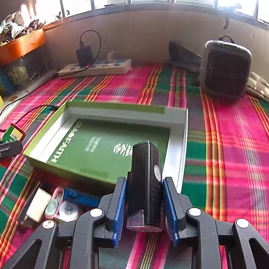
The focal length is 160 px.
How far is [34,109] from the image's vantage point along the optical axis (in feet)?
1.233

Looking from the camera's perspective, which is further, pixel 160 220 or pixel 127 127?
pixel 127 127

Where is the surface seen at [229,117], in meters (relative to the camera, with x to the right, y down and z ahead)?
(0.192, -0.038, 0.284)

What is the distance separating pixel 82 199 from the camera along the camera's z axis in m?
0.166

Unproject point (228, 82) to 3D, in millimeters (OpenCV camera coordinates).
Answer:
(205, -118, 298)

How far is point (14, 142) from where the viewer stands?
15.9 centimetres

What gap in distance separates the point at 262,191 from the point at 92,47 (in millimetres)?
646

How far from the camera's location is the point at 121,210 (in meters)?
0.086

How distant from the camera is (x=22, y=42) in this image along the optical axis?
404mm

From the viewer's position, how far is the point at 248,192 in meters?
0.169

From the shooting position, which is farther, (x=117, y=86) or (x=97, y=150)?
(x=117, y=86)

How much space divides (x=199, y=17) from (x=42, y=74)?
648 millimetres

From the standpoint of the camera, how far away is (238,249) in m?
0.044

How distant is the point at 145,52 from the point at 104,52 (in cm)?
15.4

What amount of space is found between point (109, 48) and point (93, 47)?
0.228ft

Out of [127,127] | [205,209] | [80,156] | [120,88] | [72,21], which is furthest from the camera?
[72,21]

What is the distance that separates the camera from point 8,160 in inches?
6.23
